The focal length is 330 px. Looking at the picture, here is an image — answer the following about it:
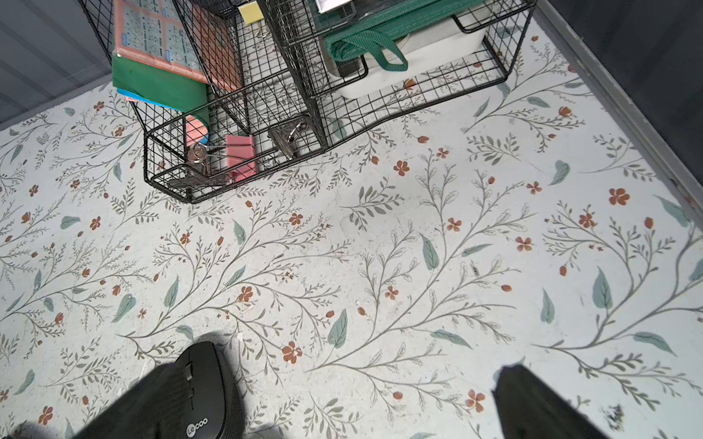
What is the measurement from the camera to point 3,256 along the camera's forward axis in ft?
1.47

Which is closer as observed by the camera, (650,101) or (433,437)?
(433,437)

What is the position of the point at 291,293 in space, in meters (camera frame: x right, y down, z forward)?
(-0.064, 0.071, 0.350)

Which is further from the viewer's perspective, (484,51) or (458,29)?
(484,51)

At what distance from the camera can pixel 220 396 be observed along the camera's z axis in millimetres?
309

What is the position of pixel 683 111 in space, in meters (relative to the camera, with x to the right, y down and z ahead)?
(0.334, -0.102, 0.332)

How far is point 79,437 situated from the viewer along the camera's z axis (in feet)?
0.23

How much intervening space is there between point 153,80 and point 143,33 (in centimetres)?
6.1

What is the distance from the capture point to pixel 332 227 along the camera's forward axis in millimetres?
364

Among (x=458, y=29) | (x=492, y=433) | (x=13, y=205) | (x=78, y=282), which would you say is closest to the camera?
(x=492, y=433)

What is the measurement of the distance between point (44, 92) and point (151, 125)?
24.7 cm

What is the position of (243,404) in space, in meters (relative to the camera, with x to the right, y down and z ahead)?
(-0.103, 0.164, 0.327)

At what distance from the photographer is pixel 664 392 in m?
0.27

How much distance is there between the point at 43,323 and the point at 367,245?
1.325ft

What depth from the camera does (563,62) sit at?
0.37 m

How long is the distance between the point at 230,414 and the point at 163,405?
0.830ft

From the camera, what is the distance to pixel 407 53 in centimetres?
33.9

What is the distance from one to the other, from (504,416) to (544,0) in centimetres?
53.1

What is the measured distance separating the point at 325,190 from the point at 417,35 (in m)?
0.18

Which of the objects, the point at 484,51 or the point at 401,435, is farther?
the point at 484,51

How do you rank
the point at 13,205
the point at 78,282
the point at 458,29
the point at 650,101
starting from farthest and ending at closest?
the point at 13,205 → the point at 78,282 → the point at 650,101 → the point at 458,29

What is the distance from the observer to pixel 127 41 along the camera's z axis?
0.35 metres

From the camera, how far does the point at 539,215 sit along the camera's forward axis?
0.32 meters
